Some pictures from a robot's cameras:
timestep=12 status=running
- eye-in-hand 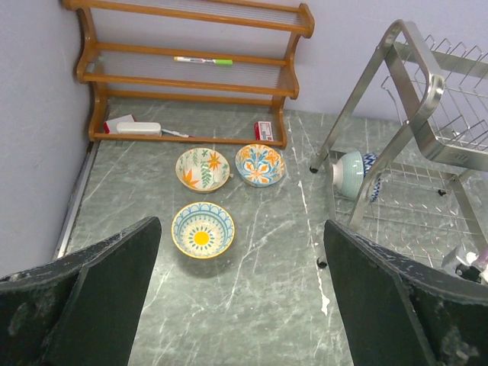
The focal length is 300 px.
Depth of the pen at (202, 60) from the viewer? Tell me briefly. Roughly 73.7 cm.
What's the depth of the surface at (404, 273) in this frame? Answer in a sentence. The depth is 8.0 cm.
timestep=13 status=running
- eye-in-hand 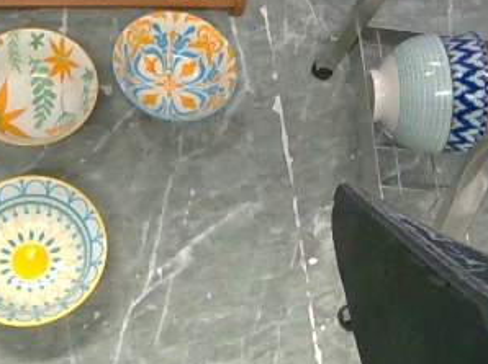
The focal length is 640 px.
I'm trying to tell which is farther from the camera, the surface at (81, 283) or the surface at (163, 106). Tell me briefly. Probably the surface at (163, 106).
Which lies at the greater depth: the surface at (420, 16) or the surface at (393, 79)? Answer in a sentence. I think the surface at (420, 16).
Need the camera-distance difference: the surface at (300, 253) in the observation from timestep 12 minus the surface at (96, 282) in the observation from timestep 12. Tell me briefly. 56.8 cm more distance.
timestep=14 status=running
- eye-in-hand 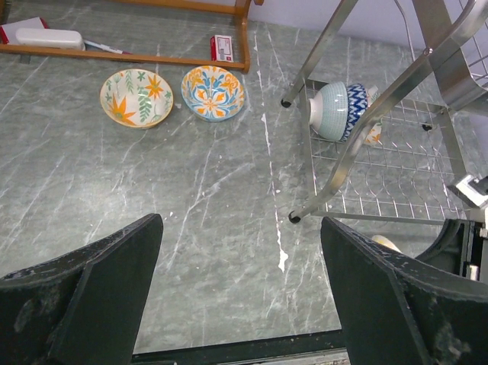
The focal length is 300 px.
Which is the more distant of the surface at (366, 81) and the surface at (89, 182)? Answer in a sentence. The surface at (366, 81) is deeper.
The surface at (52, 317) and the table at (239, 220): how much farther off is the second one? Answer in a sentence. The gap is 47.3 cm.
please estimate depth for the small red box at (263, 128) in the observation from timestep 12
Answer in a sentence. That's 82.1 cm.
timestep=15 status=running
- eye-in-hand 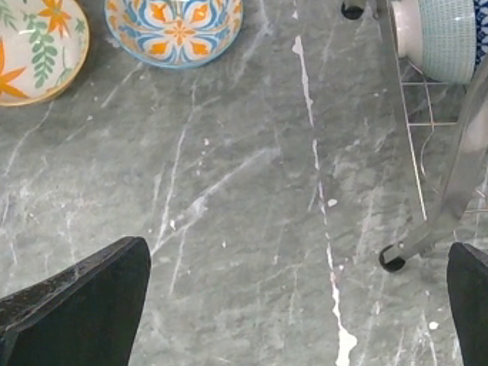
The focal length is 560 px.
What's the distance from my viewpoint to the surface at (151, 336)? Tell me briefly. Somewhere near 47.4 cm.
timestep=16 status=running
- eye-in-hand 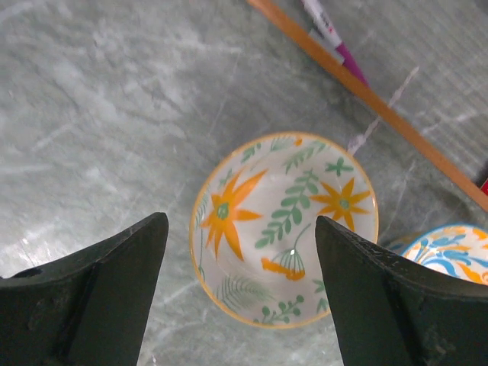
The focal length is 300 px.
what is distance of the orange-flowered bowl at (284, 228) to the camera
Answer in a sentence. It's roughly 22.9 cm from the lens.
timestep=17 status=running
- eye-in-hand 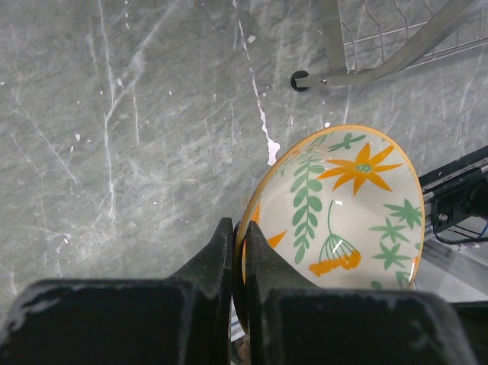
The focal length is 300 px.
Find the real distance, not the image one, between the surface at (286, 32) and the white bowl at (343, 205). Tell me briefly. Looks like 23.4 cm.
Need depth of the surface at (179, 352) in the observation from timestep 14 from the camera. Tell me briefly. Maybe 44.7 cm.
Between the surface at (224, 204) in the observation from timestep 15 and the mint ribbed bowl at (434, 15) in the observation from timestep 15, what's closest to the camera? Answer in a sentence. The mint ribbed bowl at (434, 15) in the observation from timestep 15 is closest.
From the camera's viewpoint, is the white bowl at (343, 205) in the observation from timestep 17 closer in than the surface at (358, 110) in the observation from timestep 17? yep
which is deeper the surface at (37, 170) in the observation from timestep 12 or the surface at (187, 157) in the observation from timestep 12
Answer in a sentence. The farther one is the surface at (187, 157) in the observation from timestep 12.
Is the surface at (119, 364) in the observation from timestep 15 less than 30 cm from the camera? yep
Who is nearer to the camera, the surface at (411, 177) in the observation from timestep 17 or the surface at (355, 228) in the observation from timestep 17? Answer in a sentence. The surface at (411, 177) in the observation from timestep 17 is nearer the lens.
